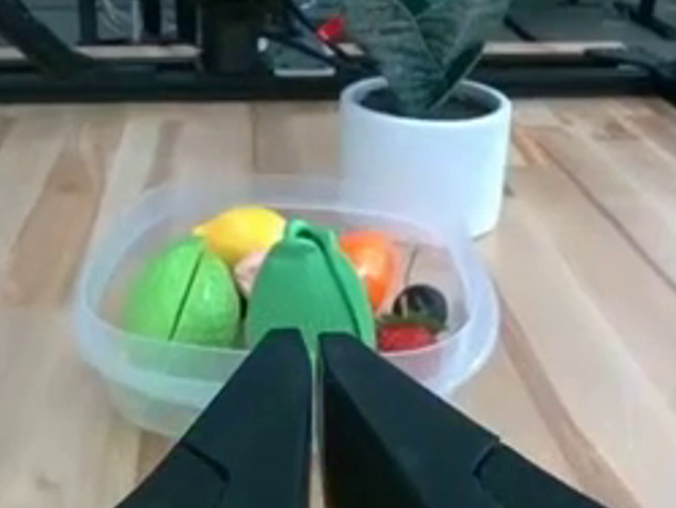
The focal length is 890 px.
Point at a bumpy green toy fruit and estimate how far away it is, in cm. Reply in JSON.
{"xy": [310, 297], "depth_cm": 30.2}
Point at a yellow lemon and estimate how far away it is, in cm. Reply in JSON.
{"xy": [242, 229], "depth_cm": 42.2}
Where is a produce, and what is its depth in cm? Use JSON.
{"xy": [376, 248], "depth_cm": 41.9}
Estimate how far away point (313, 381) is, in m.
0.094
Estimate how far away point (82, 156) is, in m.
0.623
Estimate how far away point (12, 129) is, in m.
0.676
